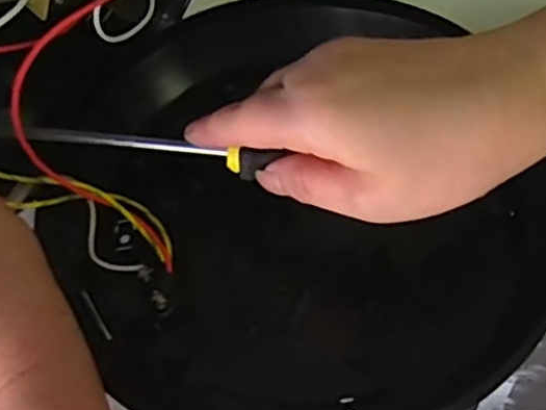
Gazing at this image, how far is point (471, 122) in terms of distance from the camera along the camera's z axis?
0.21 meters

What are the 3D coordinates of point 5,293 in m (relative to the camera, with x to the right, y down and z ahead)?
(-0.092, 0.031, 0.245)

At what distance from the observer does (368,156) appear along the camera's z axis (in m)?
0.21

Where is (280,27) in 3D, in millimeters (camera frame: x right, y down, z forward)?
(6, -105, 385)

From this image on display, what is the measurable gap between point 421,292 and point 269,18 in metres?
0.18

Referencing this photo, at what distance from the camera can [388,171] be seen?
0.21m

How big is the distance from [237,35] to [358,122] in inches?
7.57

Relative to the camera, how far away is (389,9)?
371 mm

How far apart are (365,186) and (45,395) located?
0.13 metres

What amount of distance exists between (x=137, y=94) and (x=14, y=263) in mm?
150

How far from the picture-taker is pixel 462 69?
0.21m

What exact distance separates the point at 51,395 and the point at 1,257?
0.05m

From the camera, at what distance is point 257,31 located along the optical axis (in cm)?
38.6

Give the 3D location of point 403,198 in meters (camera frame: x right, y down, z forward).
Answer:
(0.045, -0.002, 0.219)

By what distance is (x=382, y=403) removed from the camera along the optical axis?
0.29m

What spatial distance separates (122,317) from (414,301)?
0.14 metres

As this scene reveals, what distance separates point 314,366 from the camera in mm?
307

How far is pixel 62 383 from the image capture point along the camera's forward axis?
24.7cm
